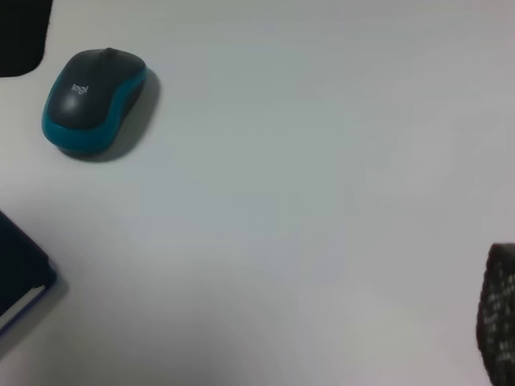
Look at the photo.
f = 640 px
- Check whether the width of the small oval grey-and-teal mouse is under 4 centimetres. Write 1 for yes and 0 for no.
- 0
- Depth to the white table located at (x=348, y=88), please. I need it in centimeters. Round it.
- Depth: 47 centimetres.
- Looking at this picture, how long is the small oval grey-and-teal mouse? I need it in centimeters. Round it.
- Best guess, 8 centimetres.
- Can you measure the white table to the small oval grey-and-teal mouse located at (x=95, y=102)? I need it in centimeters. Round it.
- About 18 centimetres apart.
